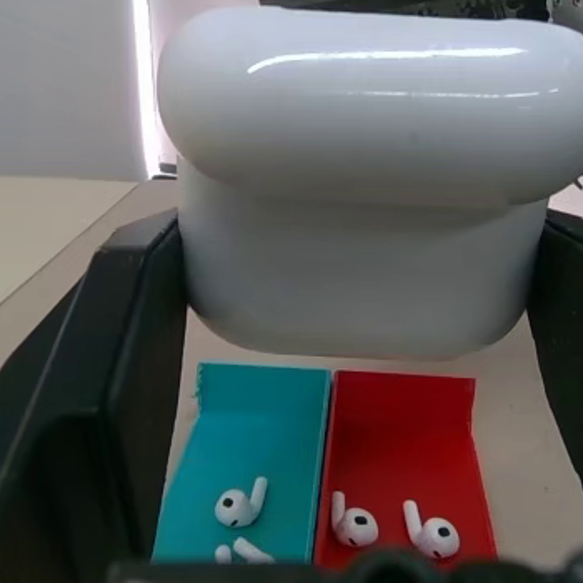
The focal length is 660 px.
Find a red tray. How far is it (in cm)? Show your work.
Pixel: (375, 417)
Edges: (323, 470), (478, 470)
Apparent span = 478 - 323 = 155 px
Real span ≈ 7.2 cm
Depth = focal length * real span / apparent span = 660 * 7.2 / 155 = 30.7 cm
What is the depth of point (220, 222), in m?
0.088
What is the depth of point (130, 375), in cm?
6.7
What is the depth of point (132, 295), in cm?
7.7
